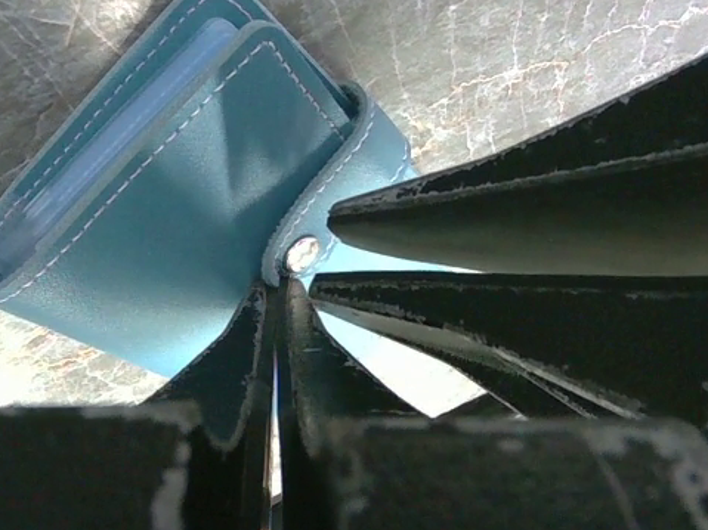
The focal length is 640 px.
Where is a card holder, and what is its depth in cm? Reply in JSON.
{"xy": [198, 164], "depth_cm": 11.9}
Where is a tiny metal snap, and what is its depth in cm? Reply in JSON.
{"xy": [303, 250], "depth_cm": 13.8}
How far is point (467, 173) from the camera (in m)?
0.099
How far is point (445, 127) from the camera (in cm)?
17.2
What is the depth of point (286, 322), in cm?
11.4
